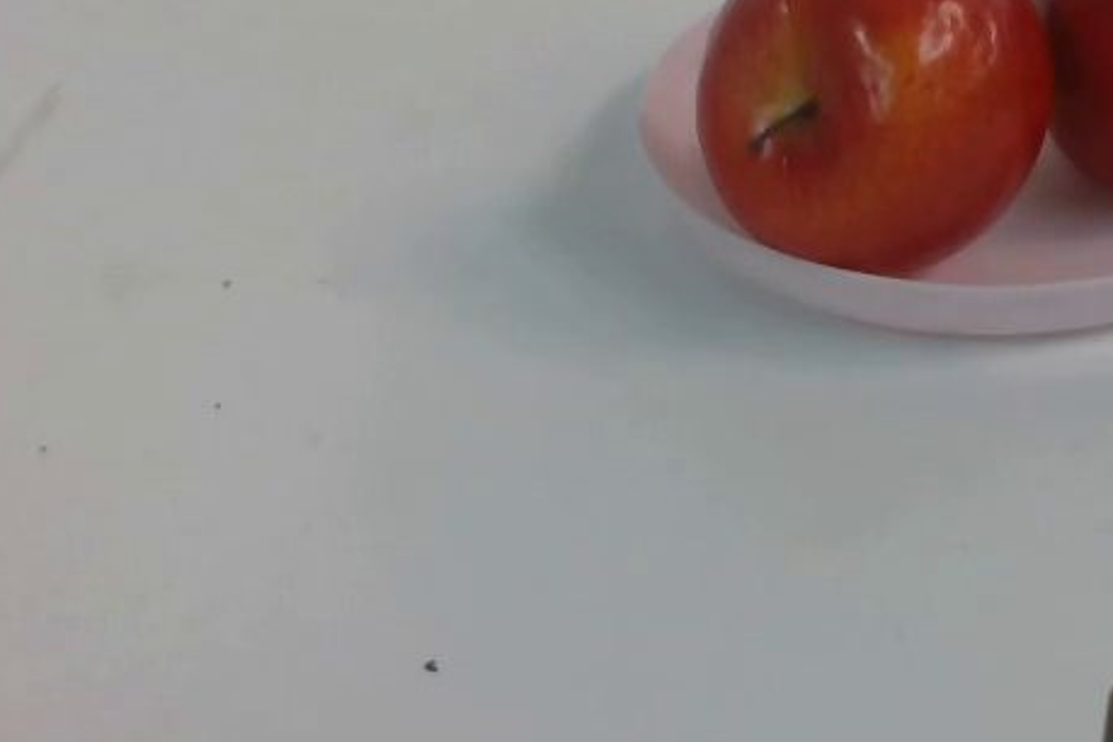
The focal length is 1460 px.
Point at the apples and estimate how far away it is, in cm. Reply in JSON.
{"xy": [876, 90], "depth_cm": 30.5}
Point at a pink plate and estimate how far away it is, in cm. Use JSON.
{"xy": [1031, 287], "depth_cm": 31.9}
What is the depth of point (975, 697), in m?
0.269
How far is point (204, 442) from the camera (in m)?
0.345
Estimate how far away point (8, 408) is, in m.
0.361
